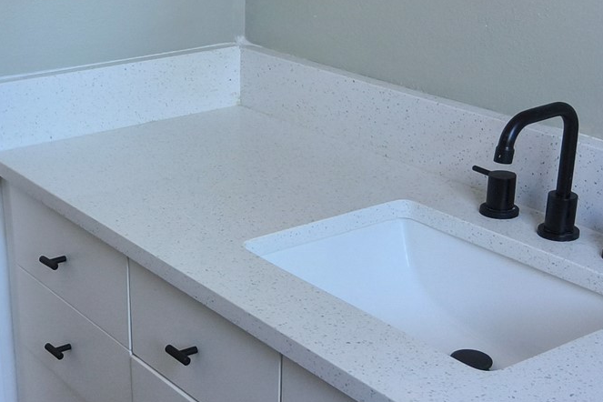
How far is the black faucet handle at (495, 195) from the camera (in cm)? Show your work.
Opposite edges: (496, 169), (496, 219)
Real span ≈ 7.0 cm
Span in pixels = 219 − 169 = 50 px
Focal length ≈ 1050 px
Distance = focal length × real span / span in pixels = 1050 × 7.0 / 50 = 147.0 cm
